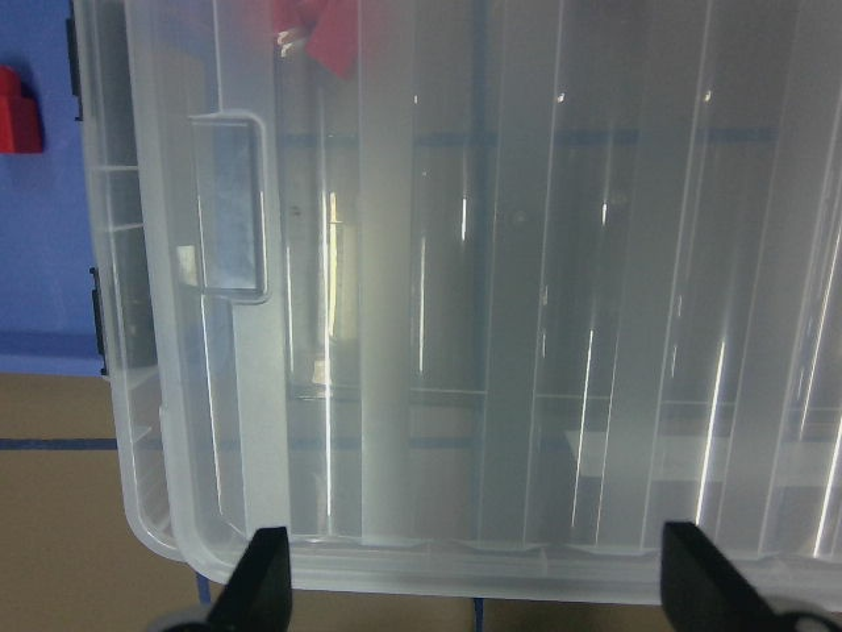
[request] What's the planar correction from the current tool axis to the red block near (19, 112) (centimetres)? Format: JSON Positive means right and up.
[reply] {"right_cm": -29.0, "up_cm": 16.8}
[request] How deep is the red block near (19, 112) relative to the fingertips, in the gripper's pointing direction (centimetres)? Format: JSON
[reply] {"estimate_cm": 27.1}
